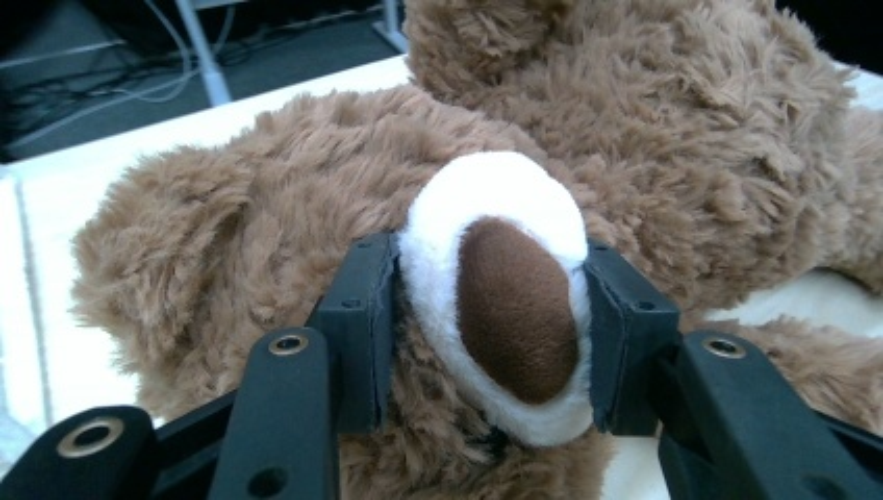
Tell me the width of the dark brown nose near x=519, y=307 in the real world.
2.1 centimetres
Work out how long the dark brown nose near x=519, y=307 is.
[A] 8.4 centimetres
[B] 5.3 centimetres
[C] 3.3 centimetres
[C]
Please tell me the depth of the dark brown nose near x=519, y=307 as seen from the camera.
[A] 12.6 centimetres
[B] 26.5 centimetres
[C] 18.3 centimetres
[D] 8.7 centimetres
[D]
